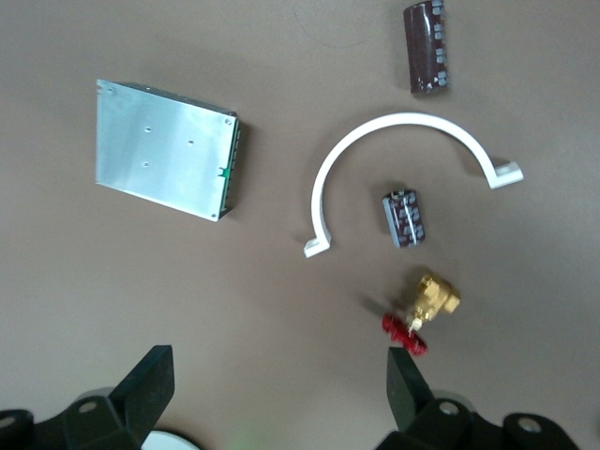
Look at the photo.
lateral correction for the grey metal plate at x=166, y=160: left
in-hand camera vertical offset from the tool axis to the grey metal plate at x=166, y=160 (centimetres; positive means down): -10.9
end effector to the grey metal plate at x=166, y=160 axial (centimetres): 17.7
